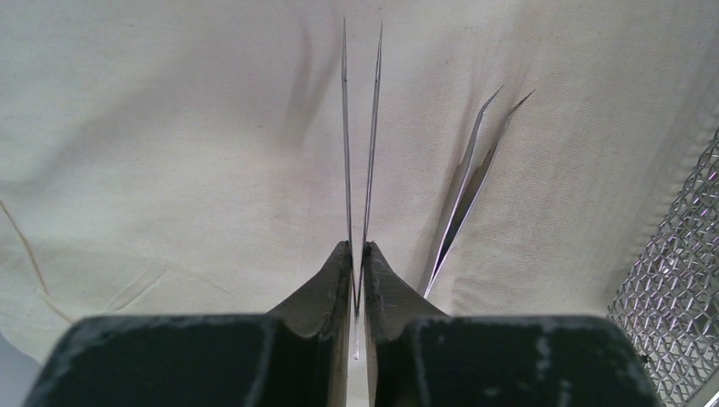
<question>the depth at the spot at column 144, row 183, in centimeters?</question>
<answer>19 centimeters</answer>
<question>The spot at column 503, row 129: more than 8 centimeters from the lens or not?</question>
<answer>yep</answer>
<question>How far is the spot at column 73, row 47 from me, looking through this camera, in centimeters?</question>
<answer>16 centimeters</answer>
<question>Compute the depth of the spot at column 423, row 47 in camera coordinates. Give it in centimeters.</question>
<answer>13 centimeters</answer>
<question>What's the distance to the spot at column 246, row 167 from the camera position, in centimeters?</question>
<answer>17 centimeters</answer>
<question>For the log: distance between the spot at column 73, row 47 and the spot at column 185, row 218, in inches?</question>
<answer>4 inches</answer>
